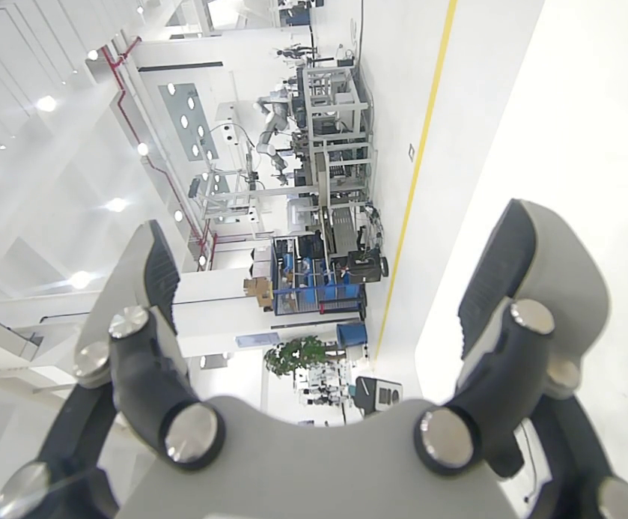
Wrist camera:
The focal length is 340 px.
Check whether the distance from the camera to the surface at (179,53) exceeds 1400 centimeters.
No
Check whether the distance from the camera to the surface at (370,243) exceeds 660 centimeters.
No
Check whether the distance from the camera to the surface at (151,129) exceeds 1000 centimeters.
No
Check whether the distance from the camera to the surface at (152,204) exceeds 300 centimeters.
Yes
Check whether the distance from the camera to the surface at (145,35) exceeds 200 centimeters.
Yes
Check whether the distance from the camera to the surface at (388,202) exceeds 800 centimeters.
No
